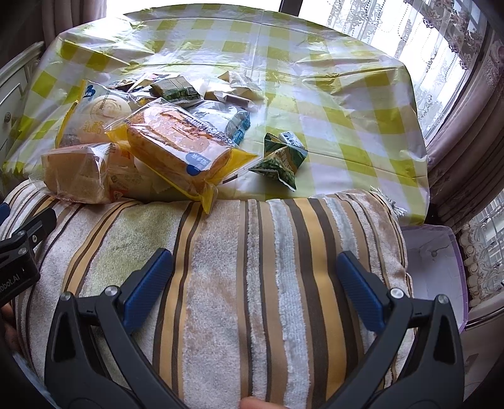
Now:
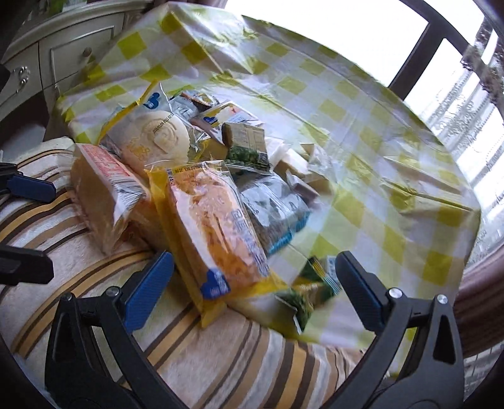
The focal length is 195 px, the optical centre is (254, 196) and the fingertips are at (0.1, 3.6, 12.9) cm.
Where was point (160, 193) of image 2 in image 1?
[124, 144]
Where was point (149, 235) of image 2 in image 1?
[130, 187]
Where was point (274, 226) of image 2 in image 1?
[224, 127]
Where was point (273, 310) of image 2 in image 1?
[260, 188]
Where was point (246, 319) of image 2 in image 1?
[240, 200]
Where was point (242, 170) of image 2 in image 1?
[179, 103]
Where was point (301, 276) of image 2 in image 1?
[266, 152]
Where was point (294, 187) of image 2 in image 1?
[225, 99]
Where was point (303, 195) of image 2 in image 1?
[237, 104]
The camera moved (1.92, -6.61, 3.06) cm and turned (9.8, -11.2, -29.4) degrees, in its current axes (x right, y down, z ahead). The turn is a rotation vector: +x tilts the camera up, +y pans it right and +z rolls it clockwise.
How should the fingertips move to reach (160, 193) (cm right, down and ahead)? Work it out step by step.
Match in image 1: (124, 144)
Lens distortion: too large to triangulate
Estimated depth: about 13.7 cm
Right of the camera: about -7.2 cm
Down from the camera: about -0.2 cm
From the fingertips = (right, down, depth) - fingertips = (-7.2, -0.2, 13.7) - (0.1, 3.6, 12.9) = (-7.3, -3.8, 0.8) cm
If I closed now, would that point be between the fingertips? no
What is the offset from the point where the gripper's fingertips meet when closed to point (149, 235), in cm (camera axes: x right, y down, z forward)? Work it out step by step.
Match in image 1: (130, 187)
Lens distortion: too large to triangulate
Estimated depth: about 15.0 cm
Right of the camera: about -9.2 cm
Down from the camera: about 3.4 cm
From the fingertips = (right, down, depth) - fingertips = (-9.2, 3.4, 15.0) - (0.1, 3.6, 12.9) = (-9.3, -0.2, 2.1) cm
If I closed now, would that point be between the fingertips? no
